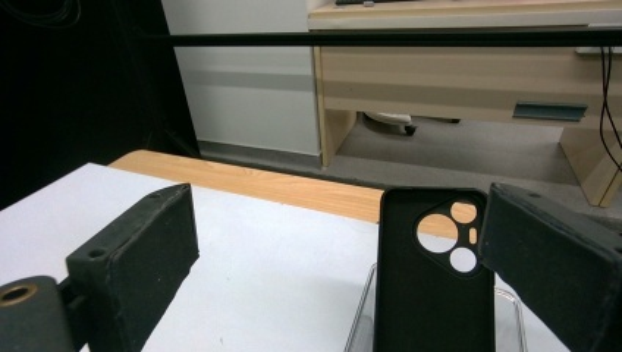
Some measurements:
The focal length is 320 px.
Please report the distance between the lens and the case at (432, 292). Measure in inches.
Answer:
8.9
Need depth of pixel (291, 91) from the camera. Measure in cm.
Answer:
152.0
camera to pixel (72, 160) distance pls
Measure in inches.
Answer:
50.9
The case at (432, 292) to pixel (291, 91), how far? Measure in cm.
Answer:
139.3
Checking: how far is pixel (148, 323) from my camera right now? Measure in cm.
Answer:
6.7
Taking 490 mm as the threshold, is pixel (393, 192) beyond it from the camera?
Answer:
No.
